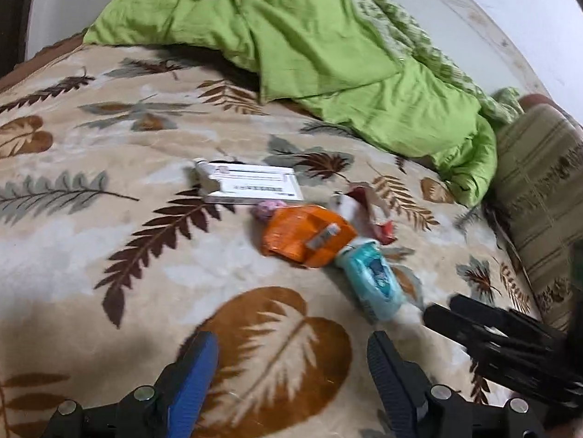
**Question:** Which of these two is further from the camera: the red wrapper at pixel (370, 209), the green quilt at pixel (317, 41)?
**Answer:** The green quilt.

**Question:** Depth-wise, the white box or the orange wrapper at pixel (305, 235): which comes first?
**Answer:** The orange wrapper.

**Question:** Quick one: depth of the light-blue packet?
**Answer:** ~10.3 inches.

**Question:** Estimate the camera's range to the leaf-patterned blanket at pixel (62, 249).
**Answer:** ~6.6 inches.

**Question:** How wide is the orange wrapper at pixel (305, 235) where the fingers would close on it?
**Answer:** ~2.8 inches.

